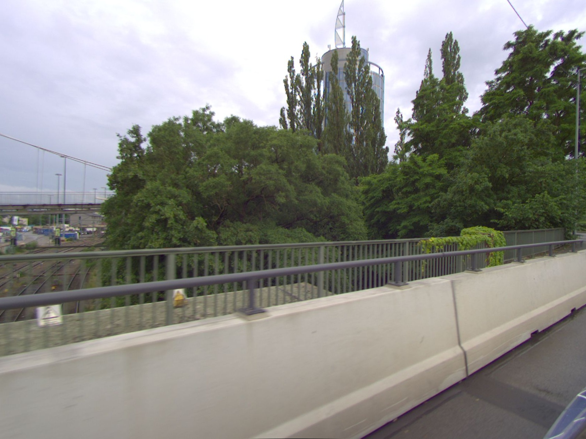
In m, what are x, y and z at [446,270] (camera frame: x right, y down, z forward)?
(3.29, 1.06, 7.74)

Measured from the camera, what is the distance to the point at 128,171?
54.4 ft

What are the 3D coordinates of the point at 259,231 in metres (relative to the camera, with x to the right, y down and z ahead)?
(-1.56, 0.53, 17.15)

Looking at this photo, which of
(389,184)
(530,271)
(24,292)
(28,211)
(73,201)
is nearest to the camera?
(530,271)

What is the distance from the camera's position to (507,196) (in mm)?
20685

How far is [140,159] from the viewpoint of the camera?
17780 millimetres

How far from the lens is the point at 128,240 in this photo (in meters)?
16.0

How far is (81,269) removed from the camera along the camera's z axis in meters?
18.3

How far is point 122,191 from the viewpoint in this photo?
55.4ft

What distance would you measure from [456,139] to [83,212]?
119 ft

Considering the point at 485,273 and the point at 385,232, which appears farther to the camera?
the point at 385,232

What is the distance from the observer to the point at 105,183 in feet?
59.9

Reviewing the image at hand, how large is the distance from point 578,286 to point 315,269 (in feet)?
32.0

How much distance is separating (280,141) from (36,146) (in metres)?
30.5

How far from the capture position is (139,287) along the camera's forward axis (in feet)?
51.8

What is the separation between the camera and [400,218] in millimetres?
28169

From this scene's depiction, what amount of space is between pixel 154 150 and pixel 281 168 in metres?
6.75

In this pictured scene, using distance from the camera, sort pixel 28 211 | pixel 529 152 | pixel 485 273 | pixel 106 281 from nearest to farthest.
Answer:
pixel 485 273 < pixel 106 281 < pixel 529 152 < pixel 28 211

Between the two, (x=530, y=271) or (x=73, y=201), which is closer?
(x=530, y=271)

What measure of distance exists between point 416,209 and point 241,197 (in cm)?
1616

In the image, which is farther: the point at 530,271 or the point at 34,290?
the point at 34,290

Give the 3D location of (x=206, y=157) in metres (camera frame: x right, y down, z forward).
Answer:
(-4.00, -2.76, 16.87)

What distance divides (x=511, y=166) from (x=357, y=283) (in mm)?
16271
